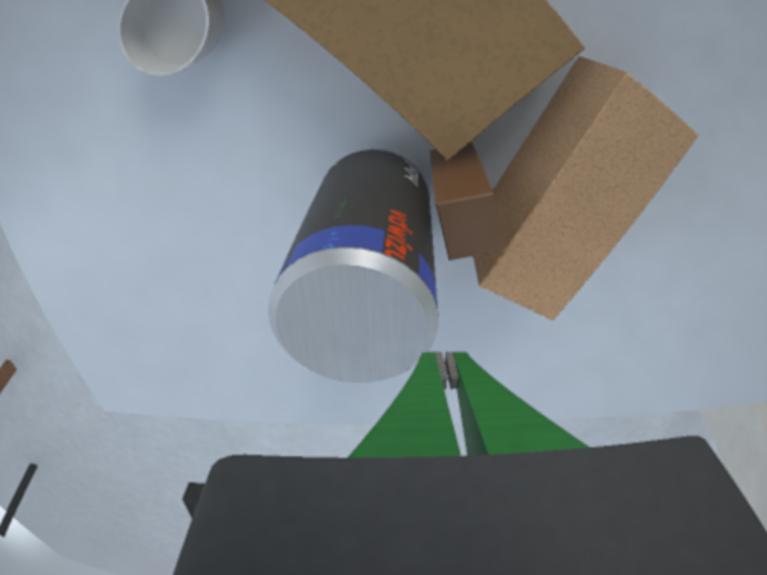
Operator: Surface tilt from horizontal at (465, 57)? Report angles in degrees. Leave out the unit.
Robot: 0
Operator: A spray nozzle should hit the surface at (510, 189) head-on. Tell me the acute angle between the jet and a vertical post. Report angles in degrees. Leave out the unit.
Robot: 90
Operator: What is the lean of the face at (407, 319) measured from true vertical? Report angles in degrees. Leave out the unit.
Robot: 90
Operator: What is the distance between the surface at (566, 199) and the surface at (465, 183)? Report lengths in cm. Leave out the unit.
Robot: 5
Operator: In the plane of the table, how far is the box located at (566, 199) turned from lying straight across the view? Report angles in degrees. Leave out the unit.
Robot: 65
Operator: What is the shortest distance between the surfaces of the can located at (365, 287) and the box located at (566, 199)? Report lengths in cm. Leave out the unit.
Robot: 3
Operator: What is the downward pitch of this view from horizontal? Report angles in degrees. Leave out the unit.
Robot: 55
